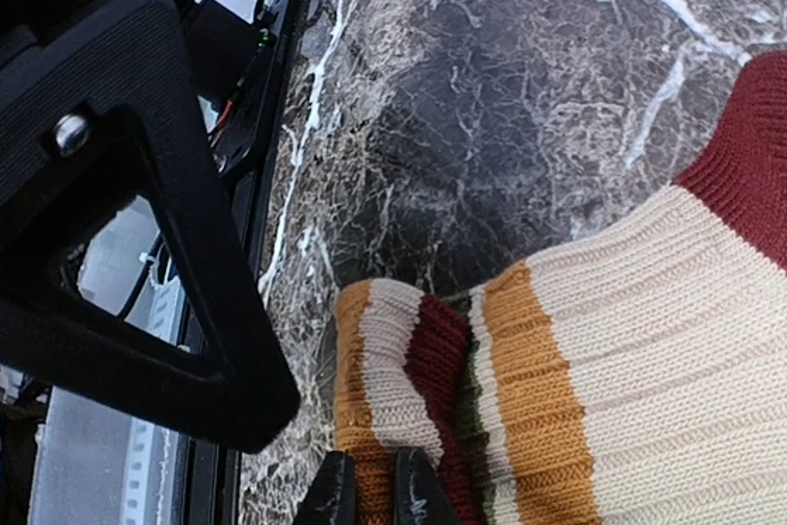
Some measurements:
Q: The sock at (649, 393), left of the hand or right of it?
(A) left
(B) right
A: (B)
